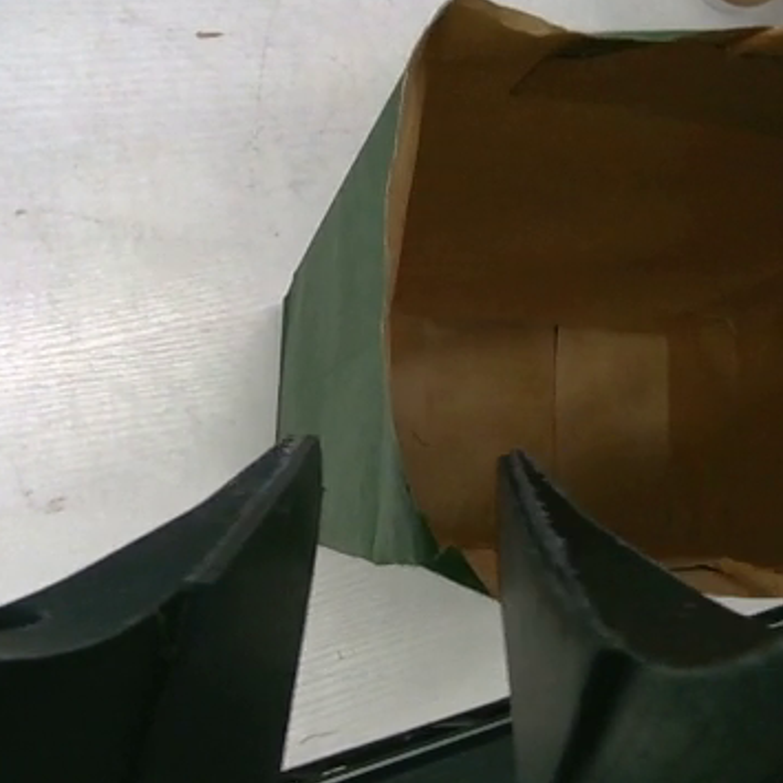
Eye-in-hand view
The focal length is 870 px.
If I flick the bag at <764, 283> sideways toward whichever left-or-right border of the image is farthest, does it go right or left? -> left
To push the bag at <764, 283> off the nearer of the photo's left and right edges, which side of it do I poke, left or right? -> left
